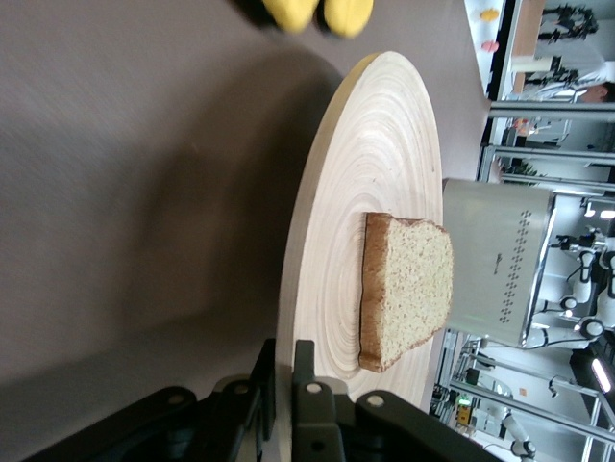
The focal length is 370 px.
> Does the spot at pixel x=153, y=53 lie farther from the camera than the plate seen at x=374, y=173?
no
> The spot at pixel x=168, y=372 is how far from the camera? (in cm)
16.4 cm.
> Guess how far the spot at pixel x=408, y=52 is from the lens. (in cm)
Roughly 38.3 cm from the viewpoint.
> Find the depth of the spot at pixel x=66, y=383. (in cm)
That's 12.4 cm.
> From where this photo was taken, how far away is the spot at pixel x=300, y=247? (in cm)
Roughly 13.6 cm from the viewpoint.
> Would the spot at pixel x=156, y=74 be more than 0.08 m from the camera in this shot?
yes
